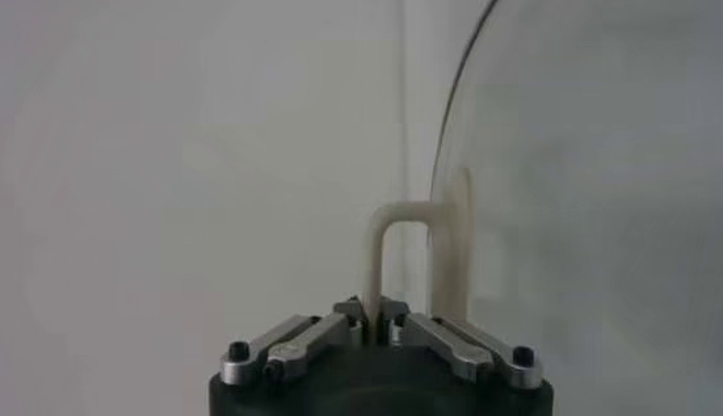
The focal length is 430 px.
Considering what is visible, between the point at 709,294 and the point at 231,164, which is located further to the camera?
the point at 231,164

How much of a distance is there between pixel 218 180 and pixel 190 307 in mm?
153

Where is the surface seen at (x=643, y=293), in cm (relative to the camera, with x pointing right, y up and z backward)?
(12.2, -3.7, -18.9)

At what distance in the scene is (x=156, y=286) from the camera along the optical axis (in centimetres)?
49.7

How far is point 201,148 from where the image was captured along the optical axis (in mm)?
486

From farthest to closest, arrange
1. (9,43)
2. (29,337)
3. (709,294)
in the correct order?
(29,337) > (9,43) > (709,294)

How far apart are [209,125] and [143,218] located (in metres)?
0.131

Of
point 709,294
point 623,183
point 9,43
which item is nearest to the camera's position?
point 709,294

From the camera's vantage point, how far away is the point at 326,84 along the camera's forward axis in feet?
1.620

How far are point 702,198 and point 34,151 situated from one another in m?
0.581

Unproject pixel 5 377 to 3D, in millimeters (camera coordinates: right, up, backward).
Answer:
(-413, -196, -491)

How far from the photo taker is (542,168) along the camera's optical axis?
253 mm

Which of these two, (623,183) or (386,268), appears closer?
(623,183)

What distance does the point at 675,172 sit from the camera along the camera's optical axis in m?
0.168

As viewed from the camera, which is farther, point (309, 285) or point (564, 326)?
point (309, 285)

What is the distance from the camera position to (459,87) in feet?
1.184

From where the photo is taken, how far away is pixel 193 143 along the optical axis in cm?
48.5

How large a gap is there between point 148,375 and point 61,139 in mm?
290

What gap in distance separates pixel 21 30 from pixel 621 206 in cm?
58.1

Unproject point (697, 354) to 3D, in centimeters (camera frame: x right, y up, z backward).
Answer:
(12.8, -5.6, -16.8)

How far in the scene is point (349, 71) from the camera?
49.5cm

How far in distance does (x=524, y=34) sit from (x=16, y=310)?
0.587 m

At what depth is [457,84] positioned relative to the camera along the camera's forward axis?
364 mm
